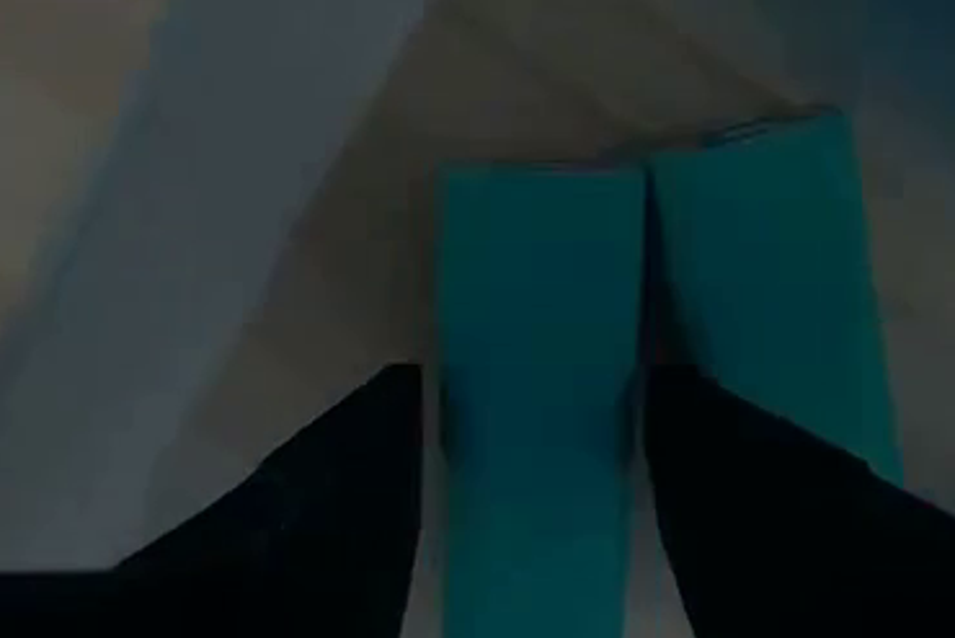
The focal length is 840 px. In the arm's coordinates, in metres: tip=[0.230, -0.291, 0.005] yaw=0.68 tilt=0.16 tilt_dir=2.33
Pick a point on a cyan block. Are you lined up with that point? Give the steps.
Cyan block: pixel (532, 430)
Where the gripper would land: (536, 397)
Error right in the image: about -0.001 m
Error up in the image: about -0.002 m
Image right, in the arm's axes = (cos(yaw), sin(yaw)) = (cos(0.68), sin(0.68)) = (0.778, 0.629)
Image up, in the arm's axes = (-sin(yaw), cos(yaw)) = (-0.629, 0.778)
Move = error right * image right + error up * image up = -0.001 * (0.778, 0.629) + (-0.002) * (-0.629, 0.778) = (0.000, -0.002) m
Goal = tip + move = (0.230, -0.291) + (0.000, -0.002) = (0.230, -0.293) m
Distance to move = sqrt(0.000^2 + (-0.002)^2) = 0.002 m
Lined up (within 0.02 m)? 0.002 < 0.02, so yes
